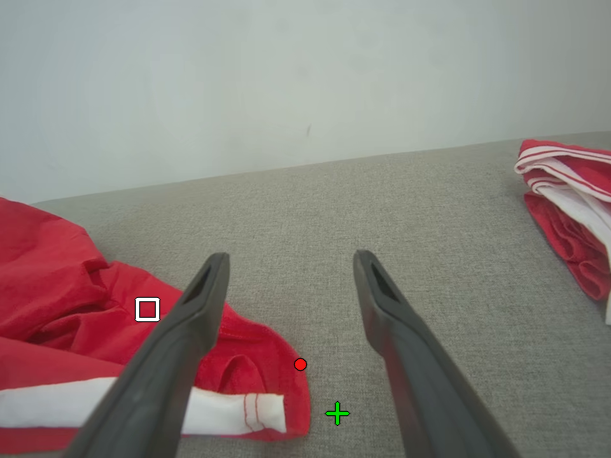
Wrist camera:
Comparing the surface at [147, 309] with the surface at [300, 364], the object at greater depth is the surface at [147, 309].
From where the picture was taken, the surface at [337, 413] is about 14.0 cm away.
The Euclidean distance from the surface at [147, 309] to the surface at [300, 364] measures 11.6 cm.
